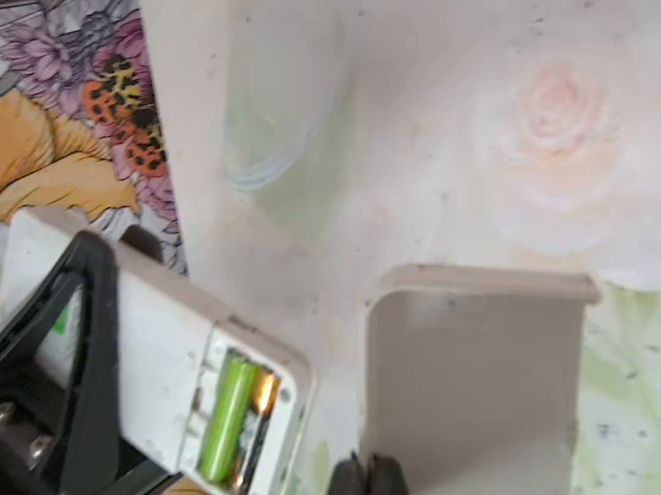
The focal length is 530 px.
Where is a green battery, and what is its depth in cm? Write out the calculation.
Position in the image: (219, 449)
Edges: (210, 481), (244, 358)
Size in the image = √((244 − 210)² + (481 − 358)²) = 128 px
True size ≈ 4.2 cm
Depth = focal length × true size / size in the image = 530 × 4.2 / 128 = 17.4 cm
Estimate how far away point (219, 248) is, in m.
0.553
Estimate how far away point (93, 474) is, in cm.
17.7
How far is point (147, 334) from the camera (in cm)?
18.0
